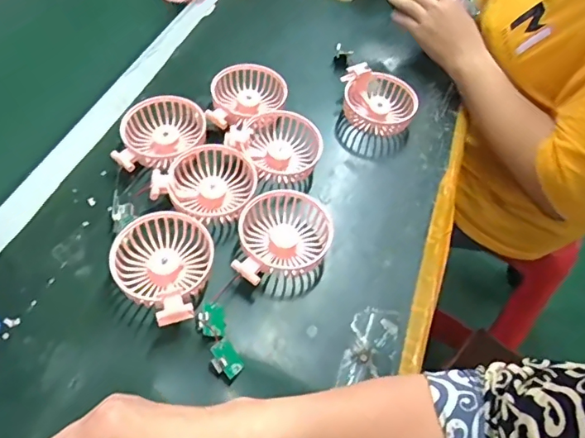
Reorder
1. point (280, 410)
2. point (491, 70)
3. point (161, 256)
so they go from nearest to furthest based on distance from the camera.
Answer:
1. point (280, 410)
2. point (161, 256)
3. point (491, 70)

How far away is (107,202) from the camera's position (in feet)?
1.65

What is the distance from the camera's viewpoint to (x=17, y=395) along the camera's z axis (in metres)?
0.39

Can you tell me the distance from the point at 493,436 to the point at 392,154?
0.33 metres

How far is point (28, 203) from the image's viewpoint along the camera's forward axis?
0.50m

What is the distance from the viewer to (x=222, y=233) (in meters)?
0.50

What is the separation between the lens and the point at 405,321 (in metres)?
0.47

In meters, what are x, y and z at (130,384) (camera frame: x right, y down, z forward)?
(-0.131, 0.134, 0.407)

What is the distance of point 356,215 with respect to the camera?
1.745 feet

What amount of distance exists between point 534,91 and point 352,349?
0.39 meters

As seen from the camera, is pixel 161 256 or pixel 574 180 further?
pixel 574 180

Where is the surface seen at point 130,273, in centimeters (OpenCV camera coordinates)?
(-15.0, 5.0, 45.9)

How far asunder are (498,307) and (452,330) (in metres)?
0.30

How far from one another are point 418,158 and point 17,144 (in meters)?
0.57

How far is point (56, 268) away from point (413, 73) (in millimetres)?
517

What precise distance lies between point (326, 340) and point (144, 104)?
32.4 cm

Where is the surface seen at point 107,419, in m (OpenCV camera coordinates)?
(-0.109, 0.118, 0.298)

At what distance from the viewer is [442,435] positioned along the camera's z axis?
1.154 ft

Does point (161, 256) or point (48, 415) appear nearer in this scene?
point (48, 415)

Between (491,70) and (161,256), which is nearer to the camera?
(161,256)

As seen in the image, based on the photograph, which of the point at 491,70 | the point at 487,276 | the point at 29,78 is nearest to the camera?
the point at 491,70

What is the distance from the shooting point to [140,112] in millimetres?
553

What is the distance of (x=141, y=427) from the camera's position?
0.30 metres
